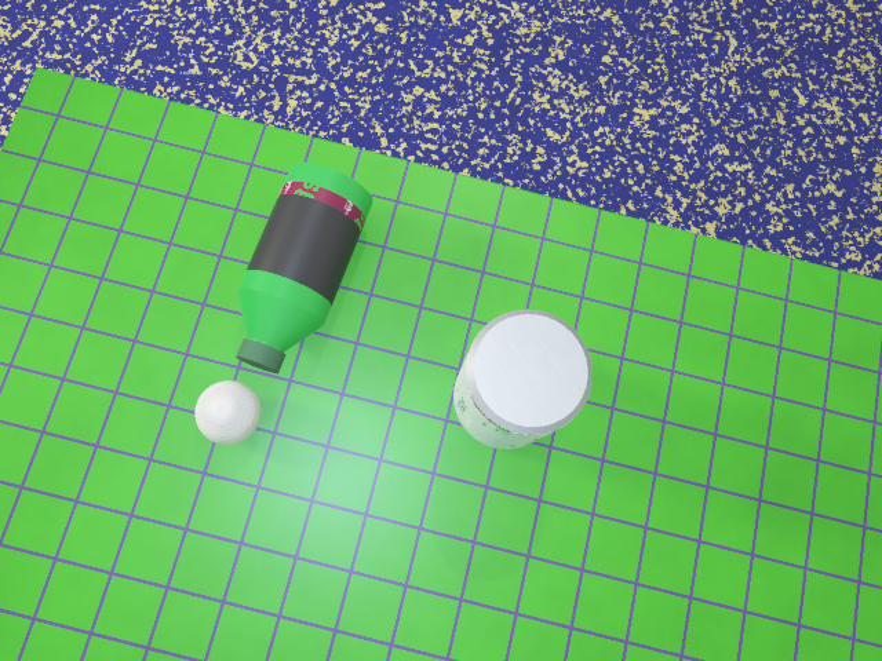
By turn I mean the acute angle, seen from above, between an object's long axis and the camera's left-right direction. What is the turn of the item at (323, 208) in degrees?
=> Around 71°.
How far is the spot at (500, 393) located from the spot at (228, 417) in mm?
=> Around 181mm.
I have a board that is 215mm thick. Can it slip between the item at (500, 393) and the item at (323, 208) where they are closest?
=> Nope.
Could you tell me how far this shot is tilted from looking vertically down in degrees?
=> Around 14°.
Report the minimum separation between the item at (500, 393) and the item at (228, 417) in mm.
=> Around 132mm.
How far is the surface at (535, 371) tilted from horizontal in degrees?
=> Around 0°.
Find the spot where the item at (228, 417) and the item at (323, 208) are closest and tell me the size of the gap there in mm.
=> Around 14mm.
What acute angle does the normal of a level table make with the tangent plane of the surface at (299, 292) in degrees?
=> Around 63°.
